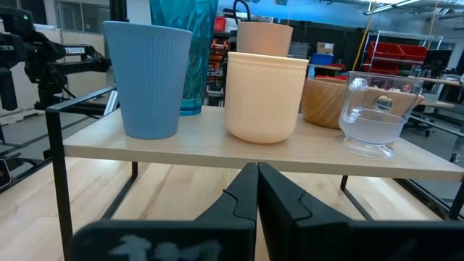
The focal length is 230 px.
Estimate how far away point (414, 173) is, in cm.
22.9
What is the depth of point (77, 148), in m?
0.21
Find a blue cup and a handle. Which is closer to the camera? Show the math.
Blue cup: at (148, 47), depth ≈ 19.8 cm
Handle: at (358, 86), depth ≈ 22.3 cm
Compare the depths: 19.8 < 22.3
Closer: blue cup
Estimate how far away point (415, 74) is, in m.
4.05
